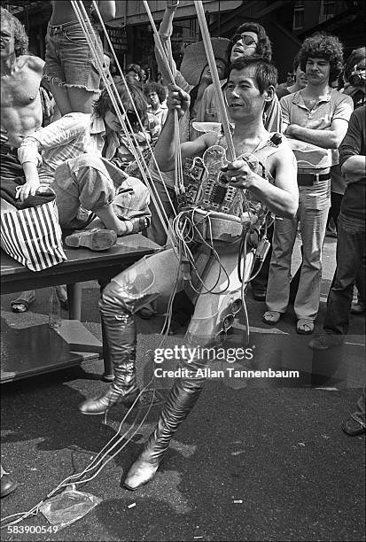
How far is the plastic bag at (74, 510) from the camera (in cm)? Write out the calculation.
Opposite edges: (49, 524), (97, 496)
Actual span ≈ 19.7 cm
Span in pixels = √((97 − 49)² + (524 − 496)²) = 56 px
Focal length ≈ 560 px
Depth = focal length × actual span ÷ span in pixels = 560 × 19.7 ÷ 56 = 197.0 cm
